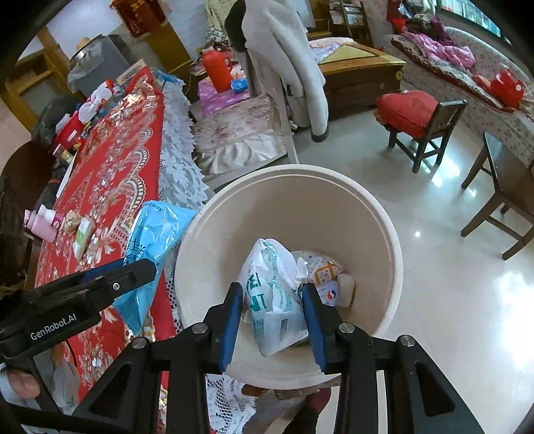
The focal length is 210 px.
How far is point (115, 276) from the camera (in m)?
0.104
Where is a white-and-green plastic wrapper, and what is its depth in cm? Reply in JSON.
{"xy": [267, 277], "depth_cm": 10.9}
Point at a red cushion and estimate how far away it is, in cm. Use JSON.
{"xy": [409, 112], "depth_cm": 68.3}
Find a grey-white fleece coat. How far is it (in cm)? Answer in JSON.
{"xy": [299, 74], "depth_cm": 42.0}
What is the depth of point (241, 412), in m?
0.192
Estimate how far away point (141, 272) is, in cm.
12.5
